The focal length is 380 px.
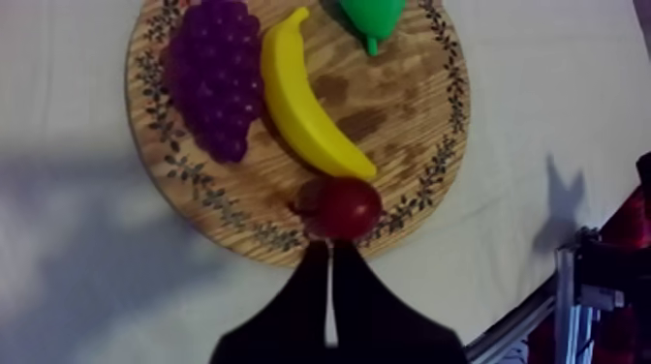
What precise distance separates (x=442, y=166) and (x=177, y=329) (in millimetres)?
290

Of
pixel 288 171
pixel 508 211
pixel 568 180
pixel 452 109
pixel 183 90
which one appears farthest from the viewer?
pixel 568 180

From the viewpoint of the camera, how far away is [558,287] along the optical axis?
455 mm

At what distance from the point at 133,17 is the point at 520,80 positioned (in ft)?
1.490

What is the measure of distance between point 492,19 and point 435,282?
0.334 m

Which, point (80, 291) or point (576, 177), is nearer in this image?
point (80, 291)

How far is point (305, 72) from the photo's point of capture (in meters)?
0.314

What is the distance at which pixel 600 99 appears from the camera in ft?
1.736

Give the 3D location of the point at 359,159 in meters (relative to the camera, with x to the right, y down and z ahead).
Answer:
(0.028, -0.021, 0.309)

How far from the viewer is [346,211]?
0.954 ft

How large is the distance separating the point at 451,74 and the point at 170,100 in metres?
0.277

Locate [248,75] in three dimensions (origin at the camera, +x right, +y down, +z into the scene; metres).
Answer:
(-0.057, -0.081, 0.264)

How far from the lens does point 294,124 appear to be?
28.6 centimetres

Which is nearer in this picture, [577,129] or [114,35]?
[114,35]

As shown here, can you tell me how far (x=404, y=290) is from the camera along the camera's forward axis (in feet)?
1.180

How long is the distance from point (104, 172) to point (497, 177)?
40.9cm

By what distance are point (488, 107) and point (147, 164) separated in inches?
14.47

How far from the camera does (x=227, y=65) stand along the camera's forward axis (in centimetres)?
25.1

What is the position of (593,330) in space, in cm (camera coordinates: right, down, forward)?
(44.2, 24.1, 46.7)

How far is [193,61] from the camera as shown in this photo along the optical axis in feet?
0.788

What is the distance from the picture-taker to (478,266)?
40.0 centimetres

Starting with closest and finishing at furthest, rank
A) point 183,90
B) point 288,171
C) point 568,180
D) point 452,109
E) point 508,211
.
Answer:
point 183,90
point 288,171
point 452,109
point 508,211
point 568,180
